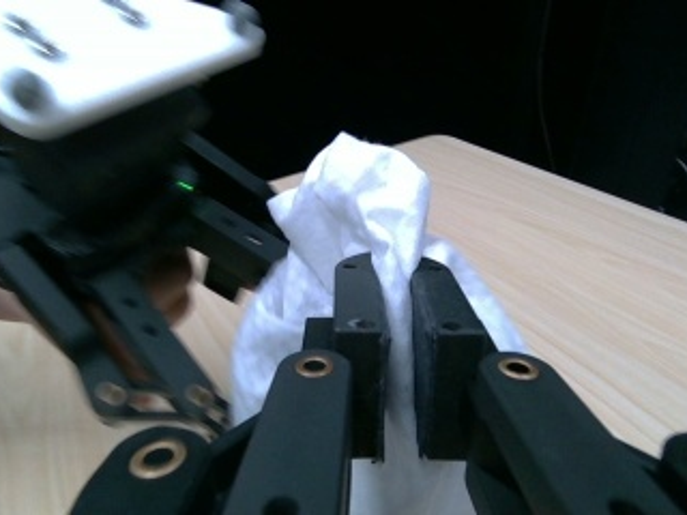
quick check: the wipe @ <359, 202> or the spot at pixel <535, 151> closer to cam?
Pretty sure it's the wipe @ <359, 202>.
Please tell me the depth of the spot at pixel <256, 464> as seen from the camera.
Depth: 5.0cm.
Which object has the greater depth, the spot at pixel <59, 423> or the spot at pixel <80, 337>?
The spot at pixel <59, 423> sits farther back.
Measured from the camera, is the spot at pixel <39, 202> farther than the spot at pixel <288, 402>?
Yes
Work out how far the spot at pixel <121, 460> is from the camera's viewpoint.
5.2cm from the camera.
